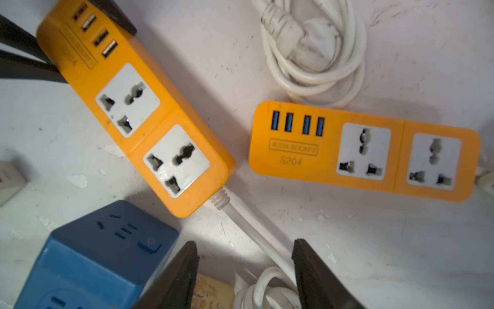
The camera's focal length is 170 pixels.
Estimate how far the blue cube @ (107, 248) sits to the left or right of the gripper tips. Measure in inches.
Looks like 3.3 inches left.

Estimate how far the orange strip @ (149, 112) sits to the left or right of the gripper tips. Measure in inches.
Looks like 2.6 inches left.

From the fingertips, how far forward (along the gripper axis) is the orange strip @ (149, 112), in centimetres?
Still 5.3 centimetres.

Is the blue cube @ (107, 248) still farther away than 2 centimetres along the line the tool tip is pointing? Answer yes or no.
no

